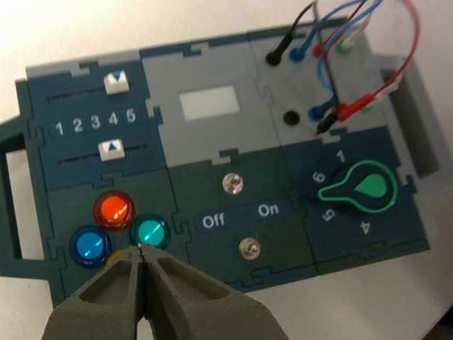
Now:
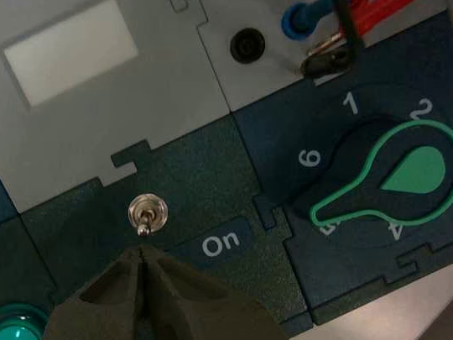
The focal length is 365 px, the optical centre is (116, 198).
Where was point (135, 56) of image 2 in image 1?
[238, 111]
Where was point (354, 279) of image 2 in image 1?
[342, 250]
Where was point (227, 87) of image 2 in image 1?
[280, 135]
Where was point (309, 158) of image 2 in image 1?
[319, 177]
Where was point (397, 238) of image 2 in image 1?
[366, 232]
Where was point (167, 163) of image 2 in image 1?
[246, 161]
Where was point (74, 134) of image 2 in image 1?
[203, 137]
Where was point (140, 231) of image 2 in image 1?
[227, 191]
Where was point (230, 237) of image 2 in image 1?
[274, 207]
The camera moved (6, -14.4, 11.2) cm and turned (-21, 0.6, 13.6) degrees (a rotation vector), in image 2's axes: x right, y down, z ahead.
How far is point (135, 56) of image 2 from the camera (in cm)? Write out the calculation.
Match in image 1: (238, 111)
Lens distortion: small
With the camera's turn undone = (238, 111) rotated by (21, -0.6, -13.6) degrees = (211, -84)
Parallax in y = -84 − 56 = -140 px
Pixels from centre = -84 − 198 = -282 px
Depth = (focal length × move down − pixels from centre × move ahead) ÷ parallax = (365 × (-14.4) − (-282) × 11.2) ÷ (-140) = (-5256 − (-3158.4)) ÷ (-140) = -2097.6 ÷ (-140) = 15.0 cm
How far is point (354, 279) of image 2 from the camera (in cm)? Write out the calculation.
Match in image 1: (342, 250)
Lens distortion: small
With the camera's turn undone = (342, 250) rotated by (21, -0.6, -13.6) degrees = (336, 59)
Parallax in y = 59 − 279 = -220 px
Pixels from centre = 59 − 198 = -139 px
Depth = (focal length × move down − pixels from centre × move ahead) ÷ parallax = (365 × (-14.4) − (-139) × 11.2) ÷ (-220) = (-5256 − (-1556.8)) ÷ (-220) = -3699.2 ÷ (-220) = 16.8 cm
